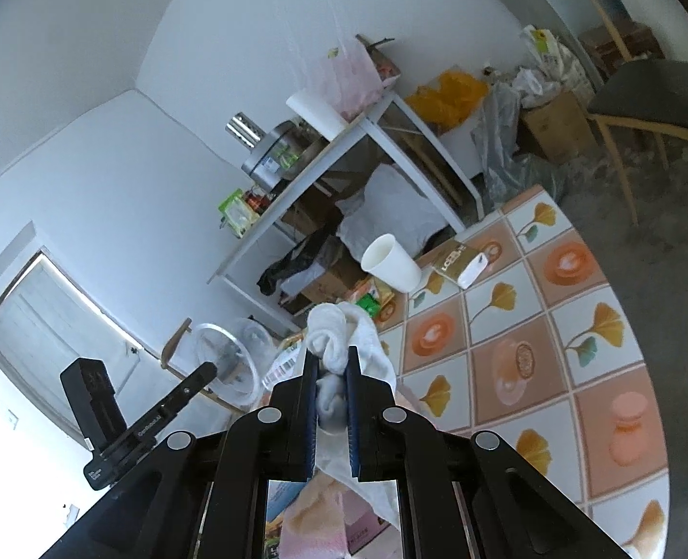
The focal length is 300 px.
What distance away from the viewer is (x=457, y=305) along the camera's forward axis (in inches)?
14.78

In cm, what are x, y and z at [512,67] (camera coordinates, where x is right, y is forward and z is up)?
(104.1, 127.5, 131.1)

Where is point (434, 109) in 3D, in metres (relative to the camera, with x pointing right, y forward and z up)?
(0.484, 1.355, 0.900)

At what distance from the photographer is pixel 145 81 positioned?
1.970 m

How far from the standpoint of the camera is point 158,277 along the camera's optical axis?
1.811m

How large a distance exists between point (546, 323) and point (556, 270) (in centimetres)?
7.1

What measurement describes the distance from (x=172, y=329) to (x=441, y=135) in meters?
2.027

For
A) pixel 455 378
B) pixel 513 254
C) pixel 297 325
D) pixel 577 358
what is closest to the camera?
pixel 577 358

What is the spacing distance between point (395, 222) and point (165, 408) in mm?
1399

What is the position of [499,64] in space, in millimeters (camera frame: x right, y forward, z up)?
(961, 1296, 1324)

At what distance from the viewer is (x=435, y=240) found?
56.90 inches

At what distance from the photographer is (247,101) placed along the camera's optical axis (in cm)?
200.3

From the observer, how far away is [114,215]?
1.695 meters

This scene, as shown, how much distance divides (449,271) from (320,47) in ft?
6.498

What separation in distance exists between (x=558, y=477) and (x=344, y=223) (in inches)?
53.69

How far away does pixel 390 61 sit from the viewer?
152.0 centimetres

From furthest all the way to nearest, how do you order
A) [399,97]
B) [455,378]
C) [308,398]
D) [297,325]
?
[297,325], [399,97], [455,378], [308,398]

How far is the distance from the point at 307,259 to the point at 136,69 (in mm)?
2720

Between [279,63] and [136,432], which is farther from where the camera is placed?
[279,63]

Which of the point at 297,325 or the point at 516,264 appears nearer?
the point at 516,264

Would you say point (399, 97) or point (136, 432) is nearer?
point (136, 432)

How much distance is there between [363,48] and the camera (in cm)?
68.0

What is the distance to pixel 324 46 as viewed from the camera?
1.565 metres
